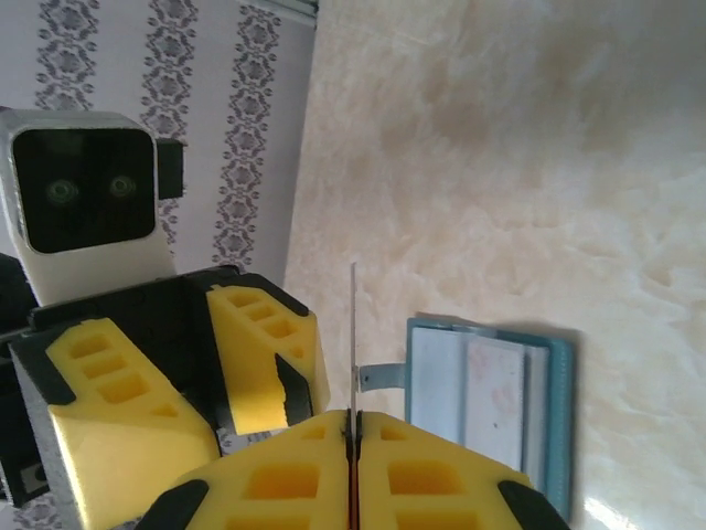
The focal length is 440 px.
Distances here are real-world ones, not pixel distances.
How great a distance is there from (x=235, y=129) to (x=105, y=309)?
649mm

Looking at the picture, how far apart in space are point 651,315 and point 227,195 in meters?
0.674

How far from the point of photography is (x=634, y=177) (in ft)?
0.700

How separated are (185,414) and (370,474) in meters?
0.059

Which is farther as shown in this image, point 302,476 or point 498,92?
point 498,92

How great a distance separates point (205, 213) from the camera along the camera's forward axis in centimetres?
74.3

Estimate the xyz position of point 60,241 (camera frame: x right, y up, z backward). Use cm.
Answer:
(-9.8, 1.0, -14.4)

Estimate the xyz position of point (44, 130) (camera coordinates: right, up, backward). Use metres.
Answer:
(-0.092, 0.041, -0.128)

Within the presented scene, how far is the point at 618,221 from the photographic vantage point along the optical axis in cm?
22.0

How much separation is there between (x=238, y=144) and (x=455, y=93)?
49.4 centimetres

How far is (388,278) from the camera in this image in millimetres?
420

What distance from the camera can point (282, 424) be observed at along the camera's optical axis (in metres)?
0.138

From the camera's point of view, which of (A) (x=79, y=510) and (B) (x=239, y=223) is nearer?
(A) (x=79, y=510)

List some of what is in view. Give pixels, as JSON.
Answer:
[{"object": "silver card", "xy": [353, 332]}]

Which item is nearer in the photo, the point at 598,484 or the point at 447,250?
the point at 598,484

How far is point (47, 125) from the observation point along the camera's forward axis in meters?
0.128

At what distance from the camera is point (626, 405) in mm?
209

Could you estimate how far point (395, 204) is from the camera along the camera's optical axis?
16.43 inches
